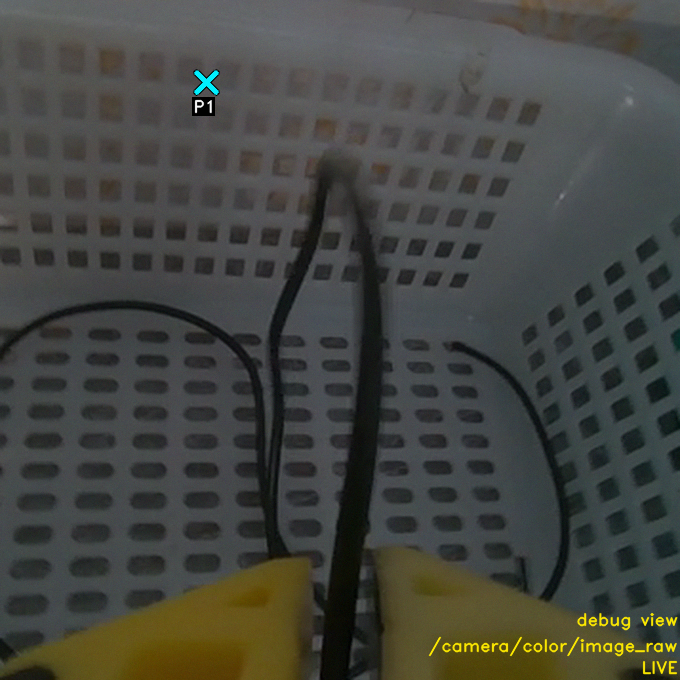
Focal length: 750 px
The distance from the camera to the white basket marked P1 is 20.8 cm.
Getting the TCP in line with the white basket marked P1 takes 3.8 cm left and 3.9 cm up.
